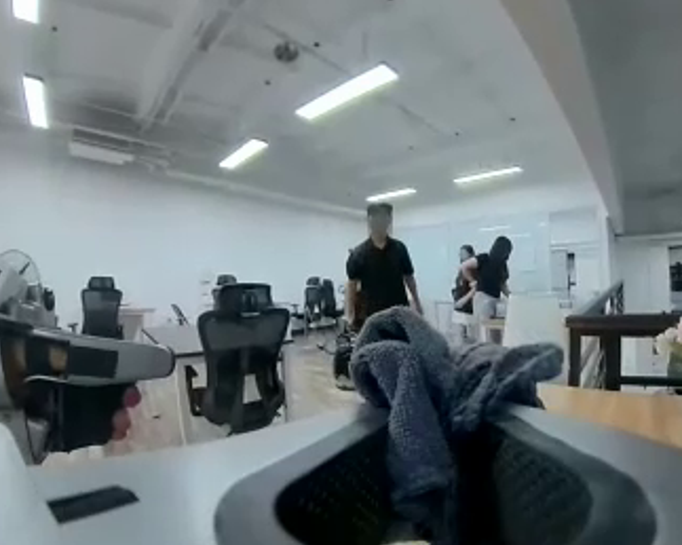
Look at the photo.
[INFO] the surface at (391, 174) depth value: 6.6 m.
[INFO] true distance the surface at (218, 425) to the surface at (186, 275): 4.1 m.
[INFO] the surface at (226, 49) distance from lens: 3.1 m.
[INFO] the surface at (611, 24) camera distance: 1.7 m.
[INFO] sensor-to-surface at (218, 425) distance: 1.8 m.
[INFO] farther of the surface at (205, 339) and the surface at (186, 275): The surface at (186, 275).
